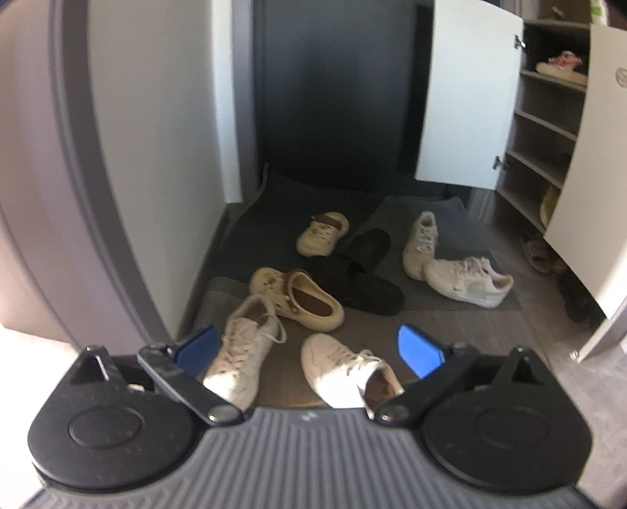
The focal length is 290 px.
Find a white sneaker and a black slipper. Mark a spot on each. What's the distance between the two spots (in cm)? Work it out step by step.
White sneaker: pixel (469, 280), depth ≈ 72.4 cm
Black slipper: pixel (340, 276), depth ≈ 75.2 cm
Difference in the image plane ≈ 36.0 cm
Depth difference = 75.2 − 72.4 = 2.8 cm
Straight-line distance = √(difference in the image plane² + depth difference²) = √(36.0² + 2.8²) = 36.1 cm
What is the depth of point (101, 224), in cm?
34.7
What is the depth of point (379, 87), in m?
1.024
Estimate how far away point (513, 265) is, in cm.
92.2
